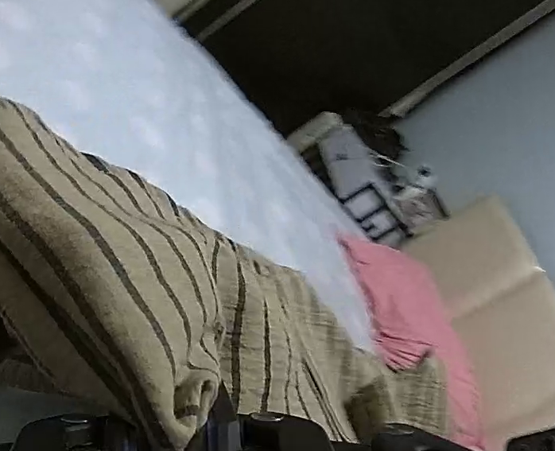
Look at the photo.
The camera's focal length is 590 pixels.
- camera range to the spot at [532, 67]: 2.55 meters
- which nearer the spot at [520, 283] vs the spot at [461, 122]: the spot at [520, 283]
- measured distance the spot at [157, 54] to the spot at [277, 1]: 1.27 meters
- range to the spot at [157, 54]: 1.28 meters
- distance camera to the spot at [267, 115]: 2.68 meters
